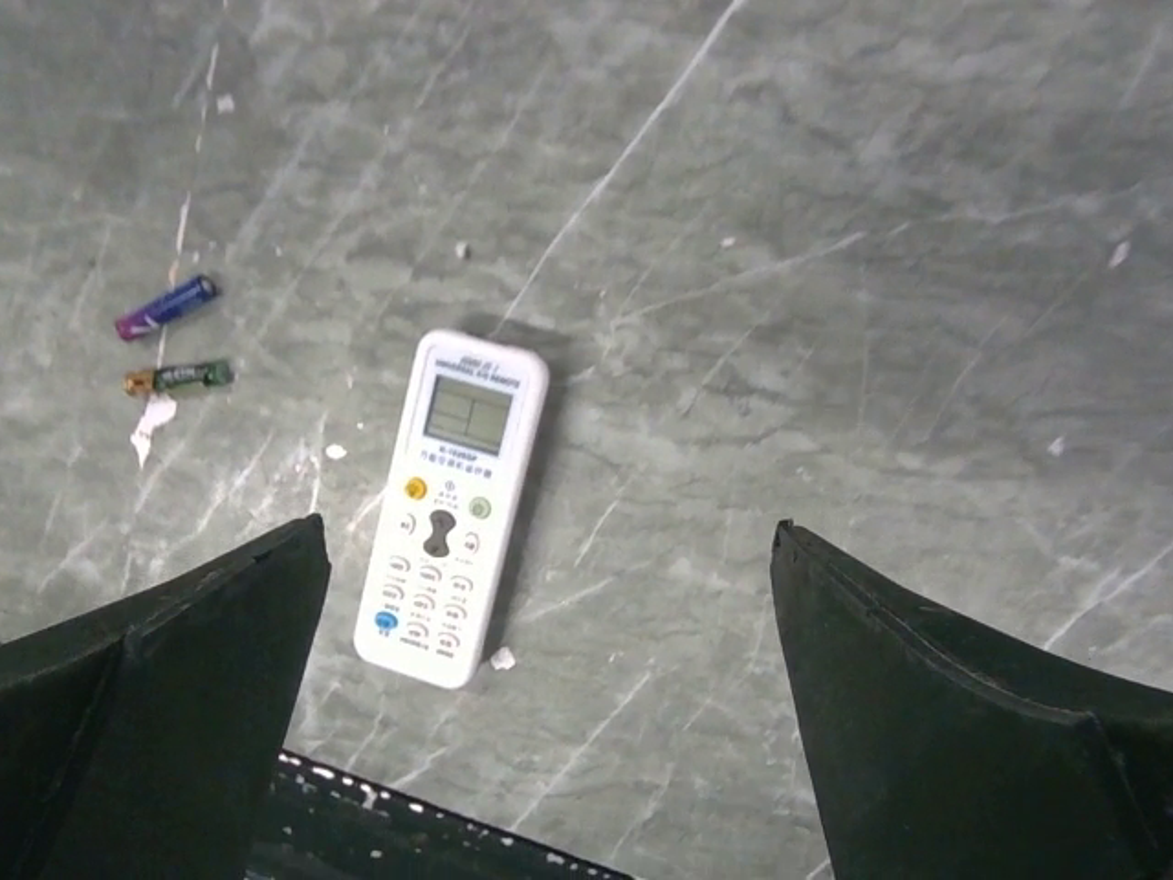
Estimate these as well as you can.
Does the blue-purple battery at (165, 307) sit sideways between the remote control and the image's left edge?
yes
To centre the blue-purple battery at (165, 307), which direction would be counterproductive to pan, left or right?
right
